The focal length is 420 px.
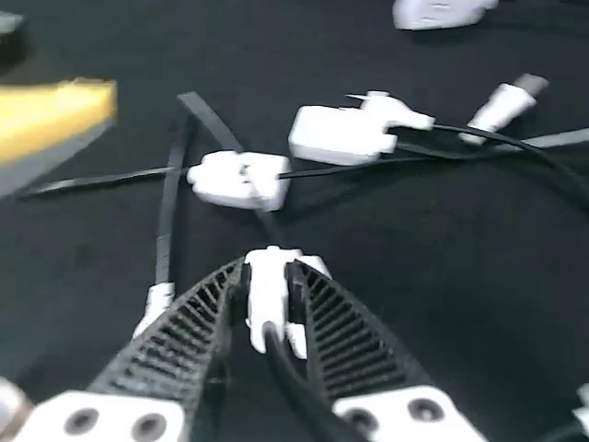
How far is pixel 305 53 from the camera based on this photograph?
309mm

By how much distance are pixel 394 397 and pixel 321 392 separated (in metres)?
0.014

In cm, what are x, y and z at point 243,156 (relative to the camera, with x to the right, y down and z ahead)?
(-2.8, -3.7, 25.8)

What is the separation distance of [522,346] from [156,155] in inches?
9.86

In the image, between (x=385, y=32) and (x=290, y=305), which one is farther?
(x=385, y=32)

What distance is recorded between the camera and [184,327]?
0.100 m

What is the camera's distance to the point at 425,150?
10.38 inches

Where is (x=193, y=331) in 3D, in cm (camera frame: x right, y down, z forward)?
(-2.2, 2.7, 9.8)

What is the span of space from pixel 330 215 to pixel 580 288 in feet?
0.462

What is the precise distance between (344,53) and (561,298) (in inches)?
8.25

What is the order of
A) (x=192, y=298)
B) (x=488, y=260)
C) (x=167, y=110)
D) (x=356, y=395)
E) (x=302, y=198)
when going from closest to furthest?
(x=356, y=395), (x=192, y=298), (x=488, y=260), (x=302, y=198), (x=167, y=110)

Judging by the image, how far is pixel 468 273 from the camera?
0.236m

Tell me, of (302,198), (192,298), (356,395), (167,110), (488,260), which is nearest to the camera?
(356,395)

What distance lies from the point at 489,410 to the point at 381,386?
16.2cm

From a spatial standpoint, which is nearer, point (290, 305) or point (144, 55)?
point (290, 305)

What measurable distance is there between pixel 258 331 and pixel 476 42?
0.898 ft

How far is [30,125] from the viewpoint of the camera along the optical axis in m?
0.171

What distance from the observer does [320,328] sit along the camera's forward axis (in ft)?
0.337

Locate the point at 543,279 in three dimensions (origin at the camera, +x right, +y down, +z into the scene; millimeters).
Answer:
(140, 35, 230)

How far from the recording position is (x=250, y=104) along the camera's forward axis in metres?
0.297

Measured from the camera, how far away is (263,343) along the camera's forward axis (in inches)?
4.48

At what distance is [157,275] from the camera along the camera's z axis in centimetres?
25.5

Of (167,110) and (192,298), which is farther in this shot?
(167,110)
